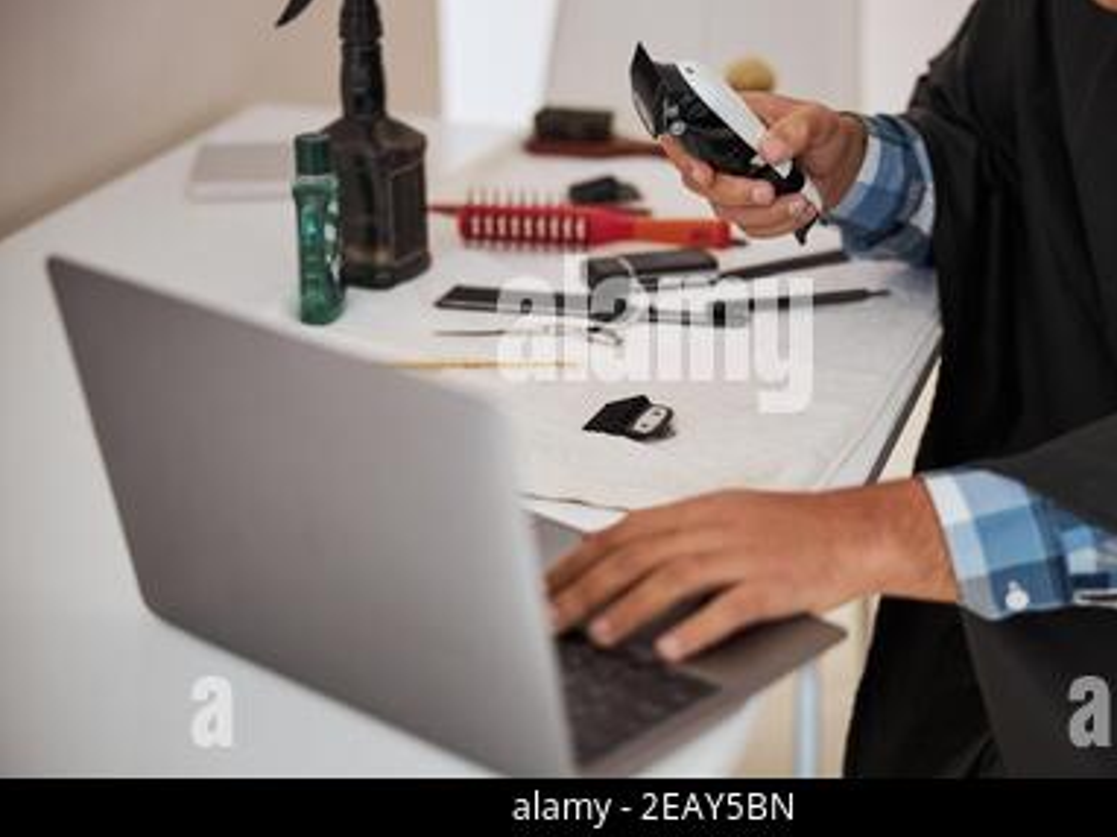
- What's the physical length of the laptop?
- 0.38 metres.
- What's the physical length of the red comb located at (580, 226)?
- 0.21 metres.
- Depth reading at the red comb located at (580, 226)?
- 1.96 metres.
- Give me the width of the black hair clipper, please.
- 0.05 metres.
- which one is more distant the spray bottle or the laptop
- The spray bottle.
